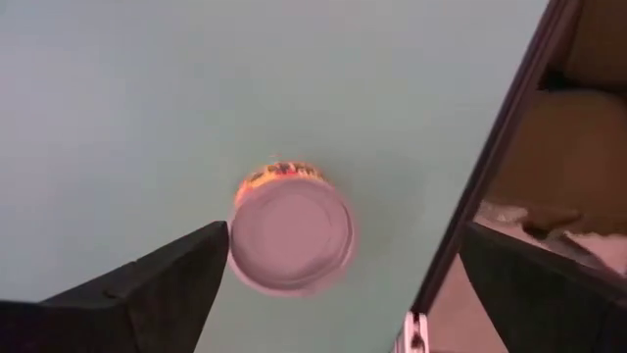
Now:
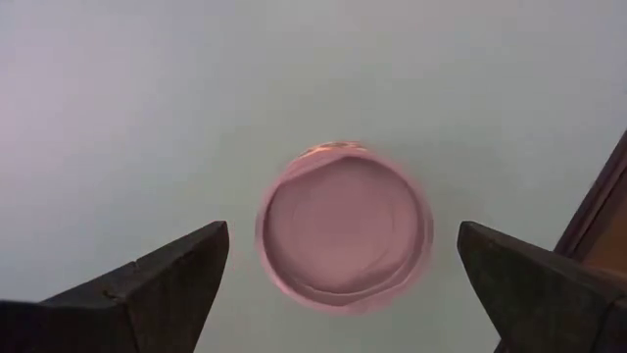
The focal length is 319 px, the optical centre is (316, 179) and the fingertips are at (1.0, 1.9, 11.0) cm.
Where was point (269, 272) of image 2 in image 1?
[236, 269]
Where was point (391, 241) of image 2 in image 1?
[328, 238]
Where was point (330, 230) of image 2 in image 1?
[281, 235]
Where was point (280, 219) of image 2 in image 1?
[241, 231]
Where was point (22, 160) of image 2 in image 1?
out of view
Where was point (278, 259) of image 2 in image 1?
[242, 259]
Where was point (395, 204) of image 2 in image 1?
[330, 211]
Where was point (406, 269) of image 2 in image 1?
[340, 256]
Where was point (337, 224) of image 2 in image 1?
[286, 230]
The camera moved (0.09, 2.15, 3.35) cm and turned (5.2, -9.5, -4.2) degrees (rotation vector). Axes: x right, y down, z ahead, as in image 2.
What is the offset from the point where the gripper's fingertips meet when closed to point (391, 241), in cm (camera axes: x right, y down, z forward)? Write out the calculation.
In image 1: (328, 238)
Lens distortion: small
Without the rotation = (328, 238) rotated by (-5.2, 9.5, 4.2) degrees = (377, 273)
Parallax in y = 273 - 241 = 32 px
Pixels from centre = 273 - 179 = 94 px
Depth = (focal length * move down - pixels from centre * move ahead) / parallax = (319 * 2.15 - 94 * 3.35) / 32 = (685.85 - 314.9) / 32 = 370.95 / 32 = 11.6 cm
Right of the camera = (x - centre x) * depth / focal length = (391 - 316) * 11.6 / 319 = 2.7 cm
Down from the camera = (y - centre y) * depth / focal length = (241 - 179) * 11.6 / 319 = 2.3 cm
From the fingertips = (right, down, depth) - fingertips = (2.7, 2.3, 11.6) - (1.0, 1.9, 11.0) = (1.7, 0.4, 0.6) cm
Between the fingers? yes
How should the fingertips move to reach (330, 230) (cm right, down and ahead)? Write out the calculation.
In image 1: (281, 235)
Lens distortion: small
Without the rotation = (281, 235) rotated by (-5.2, 9.5, 4.2) degrees = (329, 264)
Parallax in y = 264 - 230 = 34 px
Pixels from centre = 264 - 179 = 85 px
Depth = (focal length * move down - pixels from centre * move ahead) / parallax = (319 * 2.15 - 85 * 3.35) / 34 = (685.85 - 284.75) / 34 = 401.1 / 34 = 11.8 cm
Right of the camera = (x - centre x) * depth / focal length = (330 - 316) * 11.8 / 319 = 0.5 cm
Down from the camera = (y - centre y) * depth / focal length = (230 - 179) * 11.8 / 319 = 1.9 cm
From the fingertips = (right, down, depth) - fingertips = (0.5, 1.9, 11.8) - (1.0, 1.9, 11.0) = (-0.5, 0.0, 0.8) cm
Between the fingers? maybe
